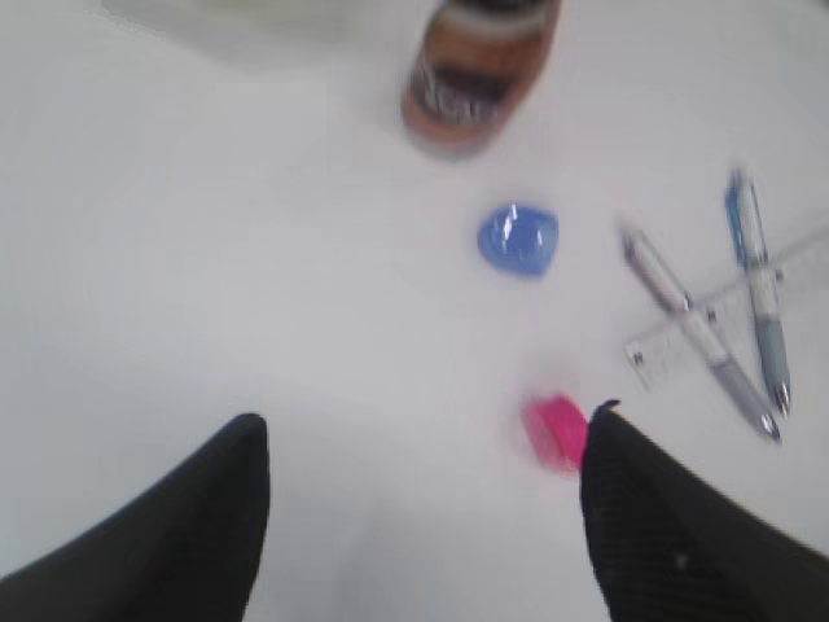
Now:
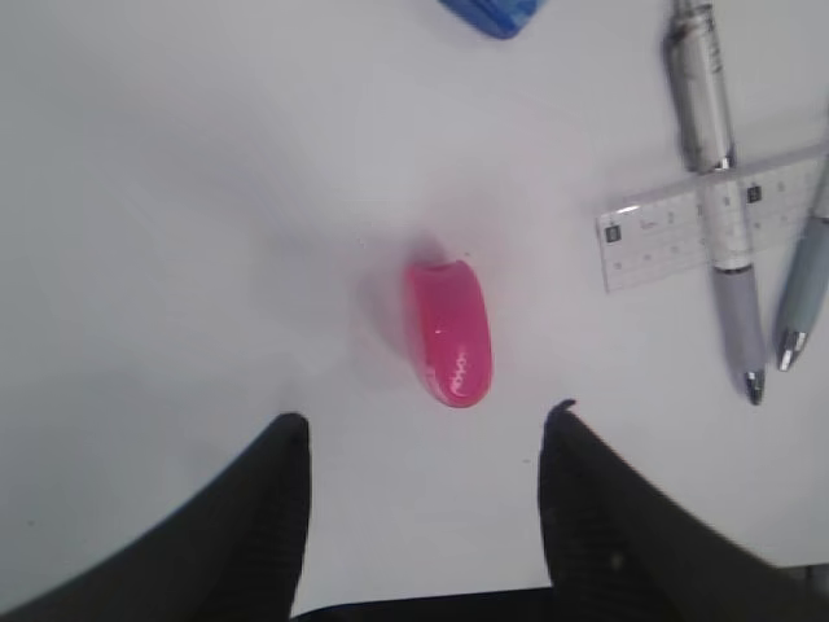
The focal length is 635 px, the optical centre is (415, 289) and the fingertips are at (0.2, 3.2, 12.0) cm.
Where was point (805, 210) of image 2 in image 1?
[749, 317]
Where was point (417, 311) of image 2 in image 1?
[546, 427]
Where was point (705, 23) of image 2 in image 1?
[641, 239]
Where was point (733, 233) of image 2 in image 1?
[710, 342]
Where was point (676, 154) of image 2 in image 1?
[655, 308]
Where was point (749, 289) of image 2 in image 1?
[736, 370]
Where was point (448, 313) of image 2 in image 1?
[565, 419]
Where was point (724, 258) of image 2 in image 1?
[712, 356]
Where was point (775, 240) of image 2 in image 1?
[739, 338]
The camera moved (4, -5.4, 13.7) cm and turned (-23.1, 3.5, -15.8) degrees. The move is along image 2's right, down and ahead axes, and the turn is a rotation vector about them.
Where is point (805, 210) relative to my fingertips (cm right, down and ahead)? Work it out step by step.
Same point in image 1: (749, 317)
Lens distortion: small
Without the rotation = (749, 317) rotated by (23.1, -3.5, 15.8) degrees = (727, 146)
Shift in x = 727 - 805 = -78 px
Pixels from centre = 727 - 415 = 312 px
Depth = (focal length * move right - pixels from centre * move ahead) / shift = (635 * 4 - 312 * 13.7) / (-78) = (2540 - 4274.4) / (-78) = -1734.4 / (-78) = 22.2 cm
Right of the camera = (x - centre x) * depth / focal length = (805 - 415) * 22.2 / 635 = 13.6 cm
Down from the camera = (y - centre y) * depth / focal length = (210 - 289) * 22.2 / 635 = -2.8 cm
Offset = (right, down, depth) - fingertips = (13.6, -2.8, 22.2) - (0.2, 3.2, 12.0) = (13.4, -6.0, 10.2) cm
Between the fingers? no
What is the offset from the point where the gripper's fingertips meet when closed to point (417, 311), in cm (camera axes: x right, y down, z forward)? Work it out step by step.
Same point in image 1: (546, 427)
Lens distortion: small
Without the rotation = (546, 427) rotated by (23.1, -3.5, 15.8) degrees = (498, 195)
Shift in y = 195 - 311 = -116 px
Pixels from centre = 195 - 289 = -94 px
Depth = (focal length * move down - pixels from centre * move ahead) / shift = (635 * (-5.4) - (-94) * 13.7) / (-116) = (-3429 - (-1287.8)) / (-116) = -2141.2 / (-116) = 18.5 cm
Right of the camera = (x - centre x) * depth / focal length = (417 - 415) * 18.5 / 635 = 0.1 cm
Down from the camera = (y - centre y) * depth / focal length = (311 - 289) * 18.5 / 635 = 0.6 cm
Offset = (right, down, depth) - fingertips = (0.1, 0.6, 18.5) - (0.2, 3.2, 12.0) = (-0.1, -2.6, 6.5) cm
Between the fingers? no
